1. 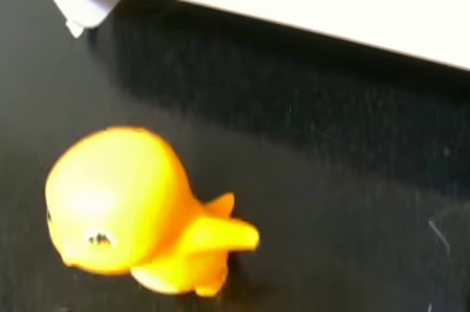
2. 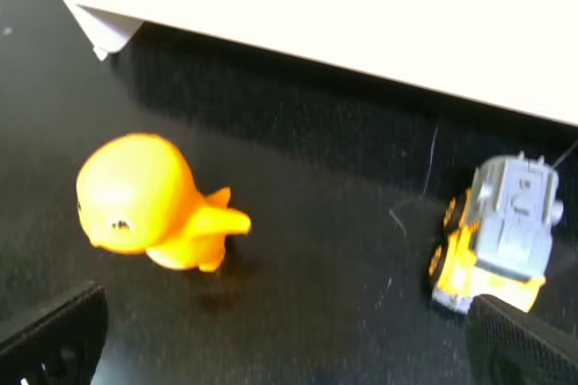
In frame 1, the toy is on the left.
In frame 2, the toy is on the left.
